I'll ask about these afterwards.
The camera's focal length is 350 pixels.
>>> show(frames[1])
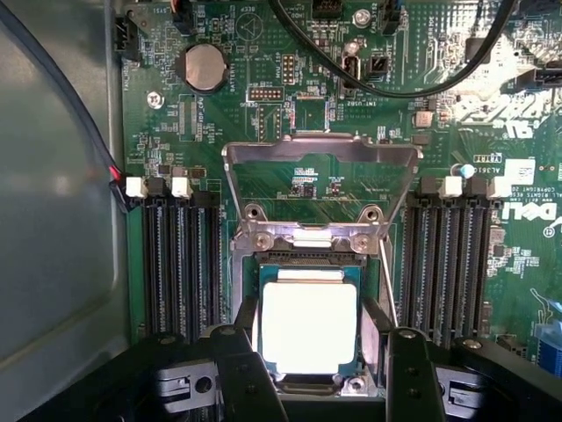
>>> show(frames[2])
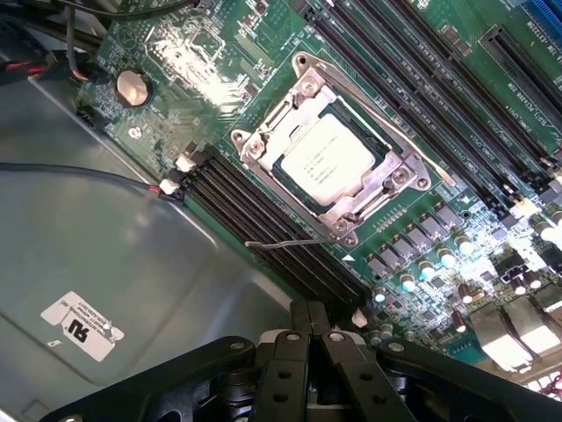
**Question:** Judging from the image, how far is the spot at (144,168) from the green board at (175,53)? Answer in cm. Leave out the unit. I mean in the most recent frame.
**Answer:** 8.0

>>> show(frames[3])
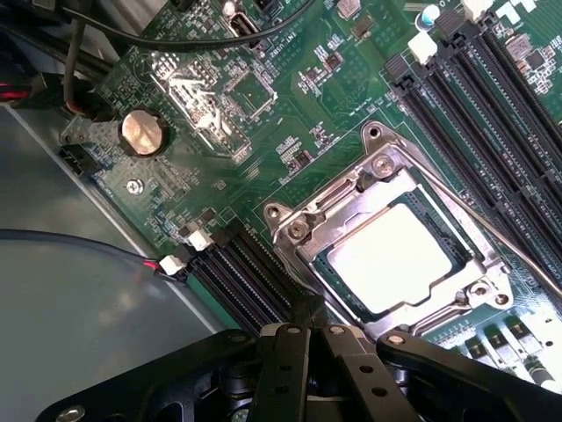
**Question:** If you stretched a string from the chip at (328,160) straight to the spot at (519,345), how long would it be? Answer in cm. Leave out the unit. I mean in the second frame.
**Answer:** 15.1

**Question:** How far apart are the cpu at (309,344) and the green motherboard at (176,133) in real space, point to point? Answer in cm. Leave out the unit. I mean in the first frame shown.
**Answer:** 11.4

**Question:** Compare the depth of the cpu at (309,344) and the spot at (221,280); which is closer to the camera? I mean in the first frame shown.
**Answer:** cpu at (309,344)

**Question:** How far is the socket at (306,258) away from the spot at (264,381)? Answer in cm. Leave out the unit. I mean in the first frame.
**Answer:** 8.6

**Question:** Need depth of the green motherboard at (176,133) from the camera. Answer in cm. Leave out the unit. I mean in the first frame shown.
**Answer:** 16.6

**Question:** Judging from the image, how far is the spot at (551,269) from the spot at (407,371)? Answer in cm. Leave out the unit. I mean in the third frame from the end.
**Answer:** 12.6

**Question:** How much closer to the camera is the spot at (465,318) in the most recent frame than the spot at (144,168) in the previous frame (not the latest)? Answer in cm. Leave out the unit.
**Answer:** 7.6

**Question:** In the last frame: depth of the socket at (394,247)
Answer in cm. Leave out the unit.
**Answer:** 15.0

